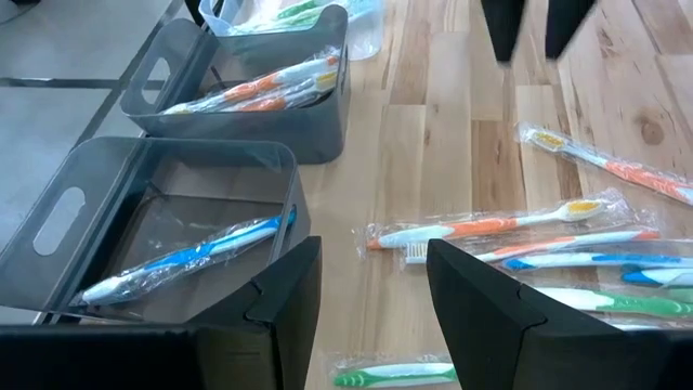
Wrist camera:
1. If a robot misplaced the green toothbrush near (x=413, y=374) onto the orange-and-white toothbrush near (x=576, y=210)'s location, which direction in the image fixes it, left or right?
A: right
B: left
B
2. If something were placed exactly halfway between the orange-and-white toothbrush near (x=576, y=210) and the green toothbrush near (x=413, y=374), would it appear to the left of the orange-and-white toothbrush near (x=576, y=210)?
A: yes
B: no
A
